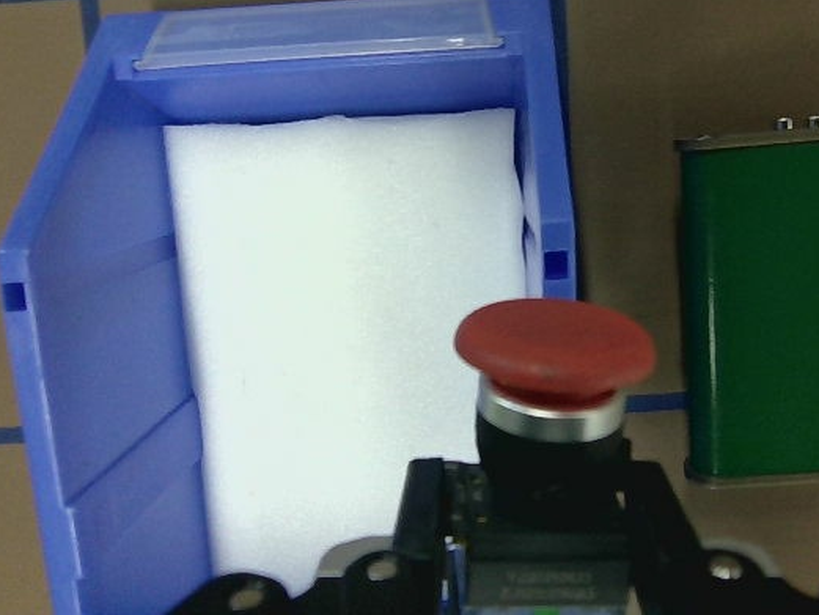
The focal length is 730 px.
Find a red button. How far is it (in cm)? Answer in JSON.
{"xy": [569, 351], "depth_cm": 13.3}
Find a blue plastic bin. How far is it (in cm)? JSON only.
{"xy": [87, 254], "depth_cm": 29.0}
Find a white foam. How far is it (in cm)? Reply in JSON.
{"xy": [343, 238], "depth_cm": 35.9}
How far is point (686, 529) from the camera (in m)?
0.124
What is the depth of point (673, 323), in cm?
39.7
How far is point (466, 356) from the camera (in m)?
0.139
